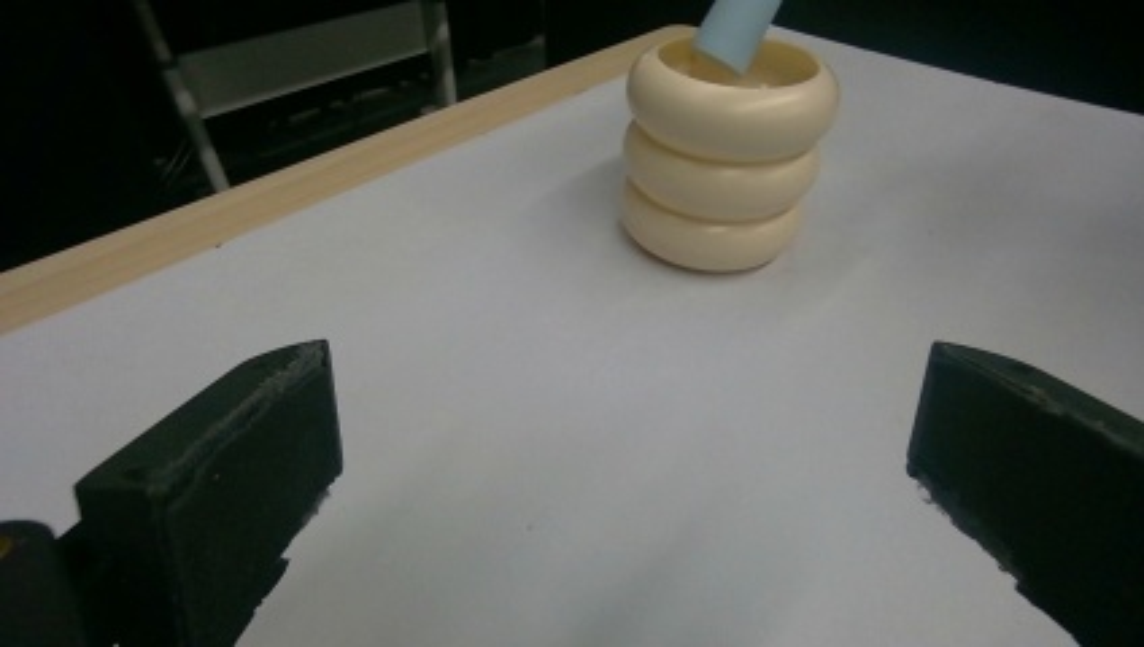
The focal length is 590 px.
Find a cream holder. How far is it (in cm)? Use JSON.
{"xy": [724, 133], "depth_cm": 26.2}
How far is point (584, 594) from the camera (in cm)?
19.6
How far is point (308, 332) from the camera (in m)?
0.283
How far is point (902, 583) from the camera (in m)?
0.201
